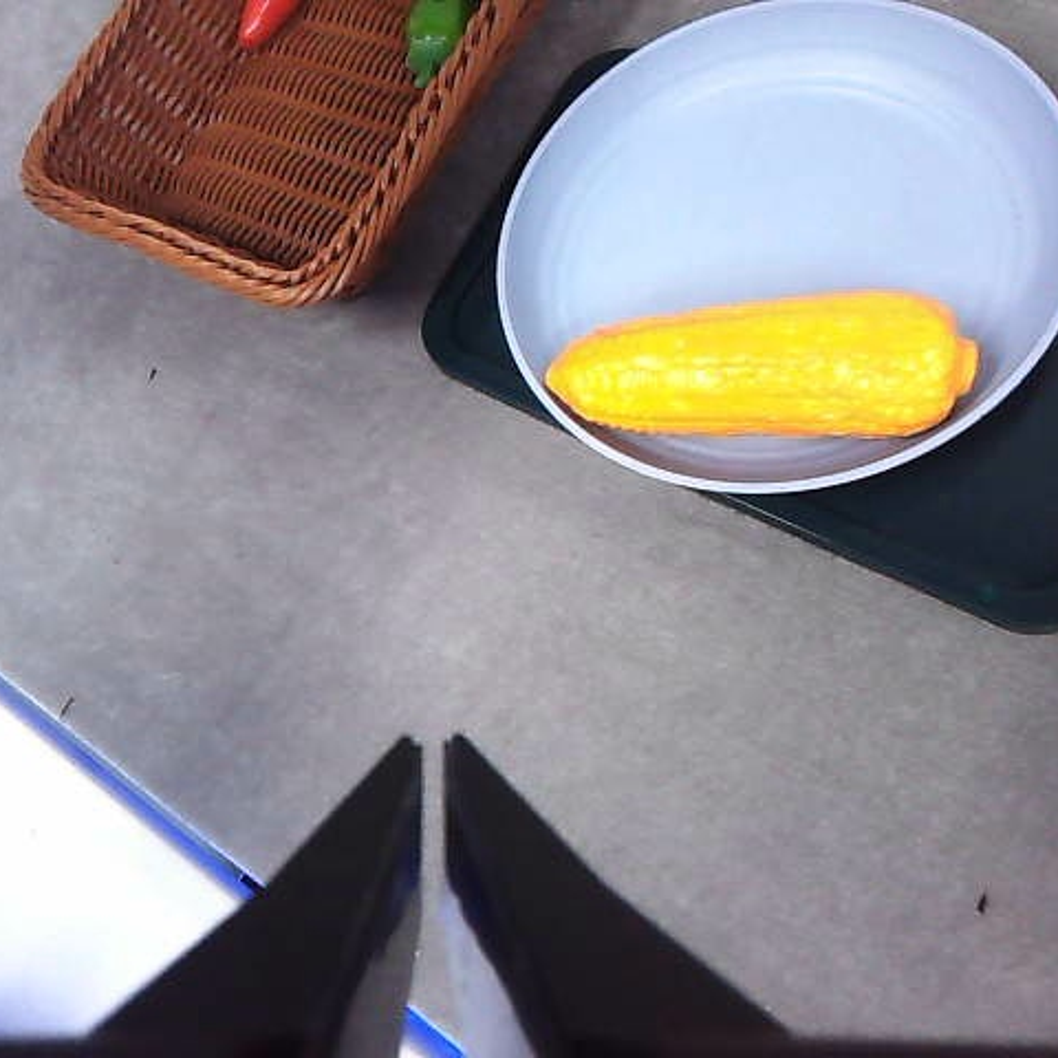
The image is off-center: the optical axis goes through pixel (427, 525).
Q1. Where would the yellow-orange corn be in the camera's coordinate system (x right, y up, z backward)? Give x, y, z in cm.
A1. (13.6, 5.0, -30.8)

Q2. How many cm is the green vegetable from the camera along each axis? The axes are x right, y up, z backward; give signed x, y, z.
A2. (0.0, 20.3, -41.2)

